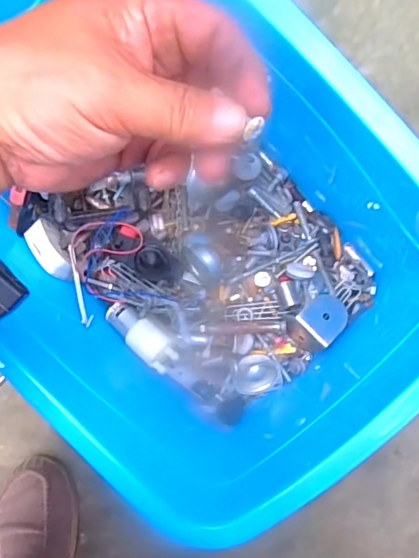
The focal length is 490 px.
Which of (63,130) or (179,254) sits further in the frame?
(179,254)

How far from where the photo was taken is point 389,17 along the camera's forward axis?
1.639 feet

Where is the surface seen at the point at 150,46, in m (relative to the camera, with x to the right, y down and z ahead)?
(-0.025, -0.098, 0.224)

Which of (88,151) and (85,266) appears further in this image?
(85,266)

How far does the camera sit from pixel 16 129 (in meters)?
0.207

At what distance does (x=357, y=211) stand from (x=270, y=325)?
13.7cm

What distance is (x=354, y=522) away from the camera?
1.635 ft

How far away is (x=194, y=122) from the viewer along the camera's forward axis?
0.724 ft

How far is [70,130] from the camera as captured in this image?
210 mm

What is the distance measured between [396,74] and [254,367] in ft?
1.007

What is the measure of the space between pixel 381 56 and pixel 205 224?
0.226m

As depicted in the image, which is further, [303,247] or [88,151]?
[303,247]

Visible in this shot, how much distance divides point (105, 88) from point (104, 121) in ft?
0.041

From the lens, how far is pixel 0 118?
0.672 ft

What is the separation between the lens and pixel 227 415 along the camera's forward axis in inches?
19.15

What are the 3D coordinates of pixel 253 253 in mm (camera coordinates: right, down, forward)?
(43, -23, 493)

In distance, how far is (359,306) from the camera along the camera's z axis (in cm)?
49.0

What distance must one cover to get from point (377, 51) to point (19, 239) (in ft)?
1.251

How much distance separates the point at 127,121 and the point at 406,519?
1.598 feet

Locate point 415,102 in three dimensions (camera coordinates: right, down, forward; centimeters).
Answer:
(19.1, -16.1, 48.5)

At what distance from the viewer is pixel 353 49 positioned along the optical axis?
498 mm
